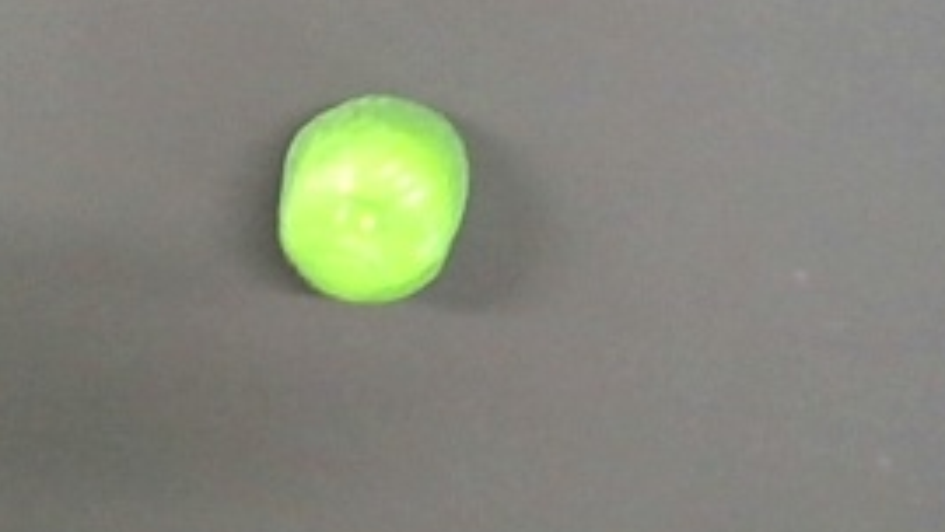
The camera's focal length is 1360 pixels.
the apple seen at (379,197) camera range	48.0cm.
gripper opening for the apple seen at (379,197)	6.9cm.
